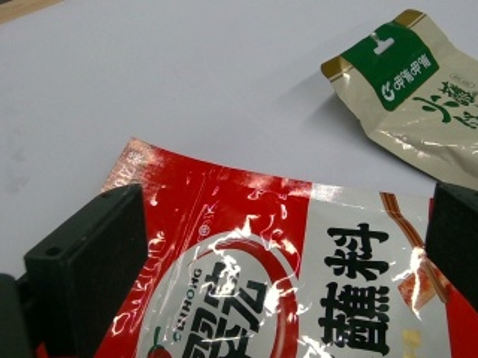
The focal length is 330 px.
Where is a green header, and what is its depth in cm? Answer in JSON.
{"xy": [396, 70], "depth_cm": 21.3}
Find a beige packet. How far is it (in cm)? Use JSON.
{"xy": [469, 120], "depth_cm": 19.2}
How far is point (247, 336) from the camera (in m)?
0.13
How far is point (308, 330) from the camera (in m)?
0.13
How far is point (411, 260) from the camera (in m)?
0.14
